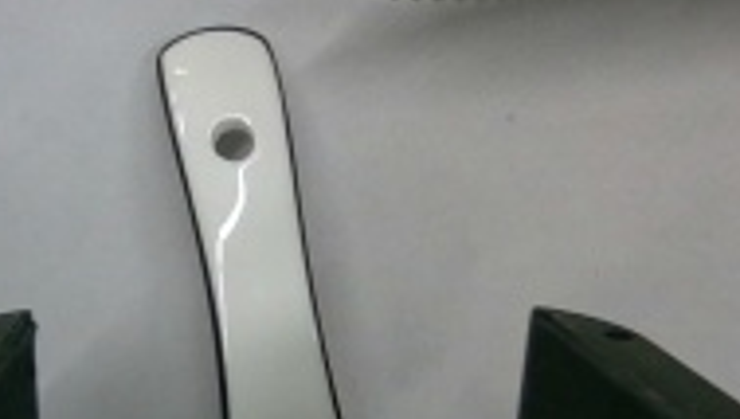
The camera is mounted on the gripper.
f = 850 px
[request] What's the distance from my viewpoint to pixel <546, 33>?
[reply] roughly 5.7 inches
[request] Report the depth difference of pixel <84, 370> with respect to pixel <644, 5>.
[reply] roughly -1.3 inches
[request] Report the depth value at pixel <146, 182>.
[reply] roughly 4.9 inches
